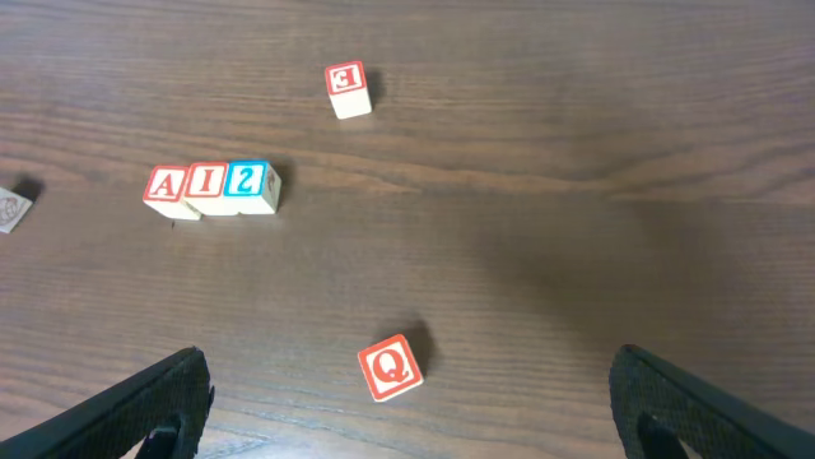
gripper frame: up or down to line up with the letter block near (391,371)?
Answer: down
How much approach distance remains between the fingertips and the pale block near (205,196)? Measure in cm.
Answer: 20.6 cm
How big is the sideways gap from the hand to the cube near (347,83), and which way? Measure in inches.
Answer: left 1.8 in
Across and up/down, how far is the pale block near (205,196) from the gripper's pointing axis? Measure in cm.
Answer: left 14.4 cm, down 3.2 cm
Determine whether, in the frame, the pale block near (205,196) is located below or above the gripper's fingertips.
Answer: above
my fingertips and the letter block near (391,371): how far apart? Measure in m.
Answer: 0.154 m
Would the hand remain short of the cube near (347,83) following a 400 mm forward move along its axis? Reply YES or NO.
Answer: NO
